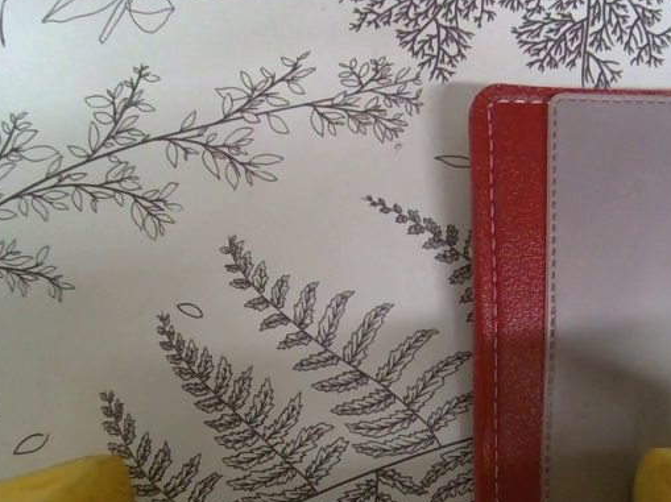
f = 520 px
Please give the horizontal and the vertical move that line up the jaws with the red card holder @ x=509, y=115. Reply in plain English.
Move 2.3 centimeters right and 5.9 centimeters up to align with the red card holder.

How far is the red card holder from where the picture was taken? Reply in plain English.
About 9.3 centimeters from the camera.

